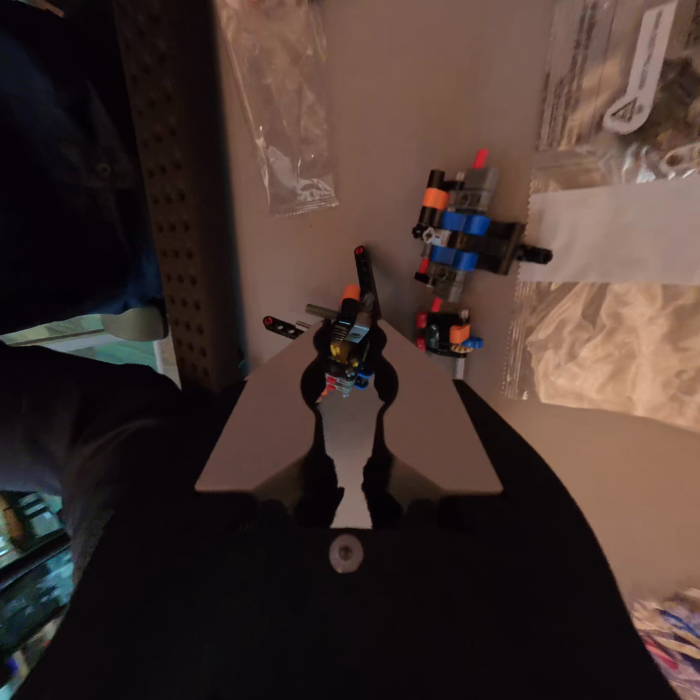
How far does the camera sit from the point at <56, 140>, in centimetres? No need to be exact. Approximately 27 cm.
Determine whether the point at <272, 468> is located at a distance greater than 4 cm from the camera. Yes.
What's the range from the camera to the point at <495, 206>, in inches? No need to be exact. About 6 in.
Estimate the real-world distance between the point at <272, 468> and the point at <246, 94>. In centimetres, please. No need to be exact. My estimate is 23 cm.
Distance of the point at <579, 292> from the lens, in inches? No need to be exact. 6 in, roughly.
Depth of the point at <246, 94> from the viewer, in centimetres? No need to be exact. Close to 19 cm.
